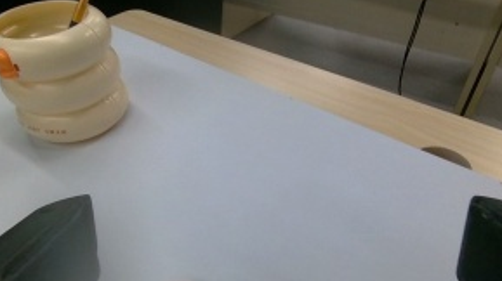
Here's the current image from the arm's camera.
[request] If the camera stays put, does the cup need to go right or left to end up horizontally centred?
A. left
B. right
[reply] B
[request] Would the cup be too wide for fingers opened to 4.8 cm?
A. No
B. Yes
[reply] B
